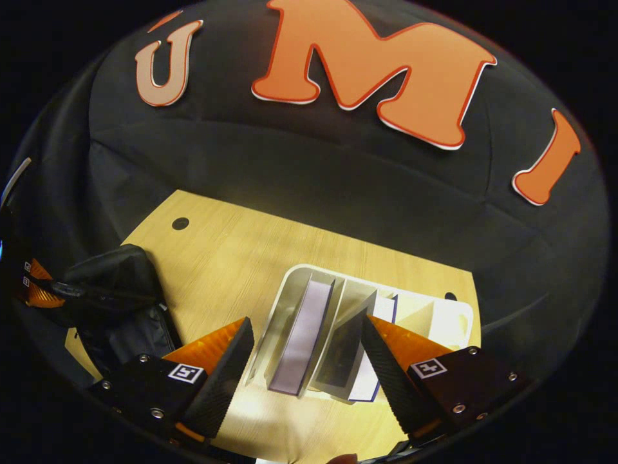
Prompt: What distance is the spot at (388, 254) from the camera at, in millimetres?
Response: About 556 millimetres

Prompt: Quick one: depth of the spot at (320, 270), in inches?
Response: About 11.9 inches

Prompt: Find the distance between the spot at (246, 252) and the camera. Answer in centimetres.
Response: About 51.0 centimetres

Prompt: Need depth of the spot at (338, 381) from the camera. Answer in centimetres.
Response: About 17.4 centimetres

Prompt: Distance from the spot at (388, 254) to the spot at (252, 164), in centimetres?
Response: About 44.7 centimetres

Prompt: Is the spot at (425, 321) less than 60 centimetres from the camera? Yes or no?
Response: Yes

